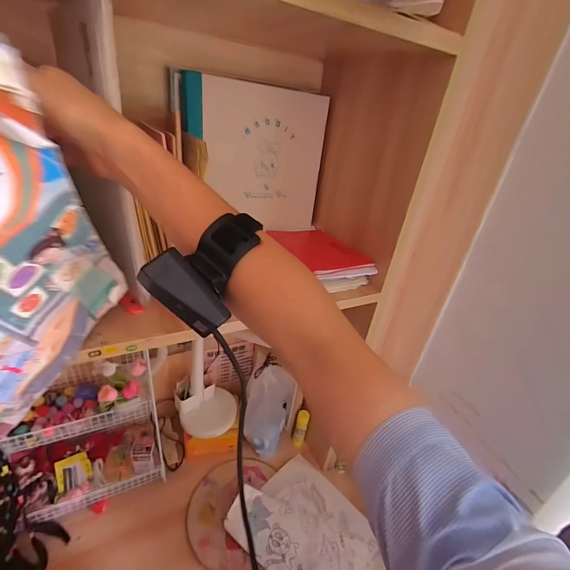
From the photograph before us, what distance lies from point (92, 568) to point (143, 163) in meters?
0.77

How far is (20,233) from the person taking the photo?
0.650 ft

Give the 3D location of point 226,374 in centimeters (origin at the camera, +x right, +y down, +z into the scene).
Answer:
(-16.3, 25.1, 88.1)

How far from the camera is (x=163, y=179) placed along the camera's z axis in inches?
9.85

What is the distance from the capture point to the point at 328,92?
1.914 feet

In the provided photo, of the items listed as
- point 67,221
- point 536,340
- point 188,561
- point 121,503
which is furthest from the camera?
point 121,503

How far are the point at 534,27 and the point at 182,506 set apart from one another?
1039mm

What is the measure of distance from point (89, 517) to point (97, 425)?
0.653ft

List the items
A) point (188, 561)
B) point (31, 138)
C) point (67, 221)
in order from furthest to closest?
1. point (188, 561)
2. point (67, 221)
3. point (31, 138)

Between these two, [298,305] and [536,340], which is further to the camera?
[536,340]

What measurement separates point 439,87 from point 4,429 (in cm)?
59.8

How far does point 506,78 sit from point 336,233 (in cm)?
33.6

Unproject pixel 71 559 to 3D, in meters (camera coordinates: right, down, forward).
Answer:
(-0.406, 0.523, 0.601)

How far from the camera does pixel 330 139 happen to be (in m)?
0.60

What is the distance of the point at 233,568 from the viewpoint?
23.93 inches

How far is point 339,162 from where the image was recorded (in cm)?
58.6

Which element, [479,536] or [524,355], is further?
[524,355]

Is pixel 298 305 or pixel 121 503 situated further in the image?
pixel 121 503

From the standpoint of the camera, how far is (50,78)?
232 mm

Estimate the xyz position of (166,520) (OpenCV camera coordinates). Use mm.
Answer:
(-251, 499, 670)

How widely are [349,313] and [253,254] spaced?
378mm

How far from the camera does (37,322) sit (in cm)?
26.2

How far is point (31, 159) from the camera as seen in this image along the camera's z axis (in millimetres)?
175
